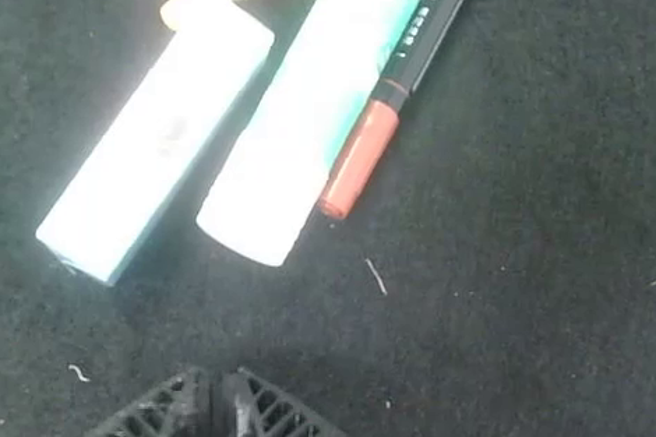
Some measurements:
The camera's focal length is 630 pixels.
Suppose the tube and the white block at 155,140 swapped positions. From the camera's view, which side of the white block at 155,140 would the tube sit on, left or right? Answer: left
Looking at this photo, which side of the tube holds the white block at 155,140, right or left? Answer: left
